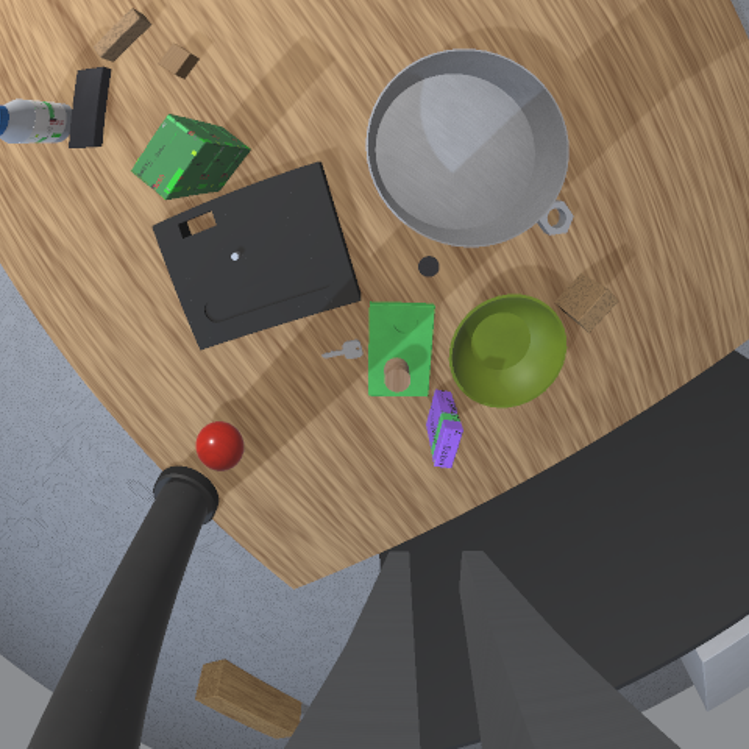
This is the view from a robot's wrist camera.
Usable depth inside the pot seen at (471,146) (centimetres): 6.7
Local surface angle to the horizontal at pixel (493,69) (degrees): 85
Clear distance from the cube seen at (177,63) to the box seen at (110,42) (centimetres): 5.1
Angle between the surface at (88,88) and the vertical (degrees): 90
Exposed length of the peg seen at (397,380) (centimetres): 2.8
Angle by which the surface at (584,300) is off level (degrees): 89
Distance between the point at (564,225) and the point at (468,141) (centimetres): 12.4
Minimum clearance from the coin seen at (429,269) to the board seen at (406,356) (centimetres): 2.7
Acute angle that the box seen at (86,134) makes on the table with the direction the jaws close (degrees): 82
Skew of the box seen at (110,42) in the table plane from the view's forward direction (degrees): 53
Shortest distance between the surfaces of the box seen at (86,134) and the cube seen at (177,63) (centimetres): 7.0
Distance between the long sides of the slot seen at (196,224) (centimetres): 1.5
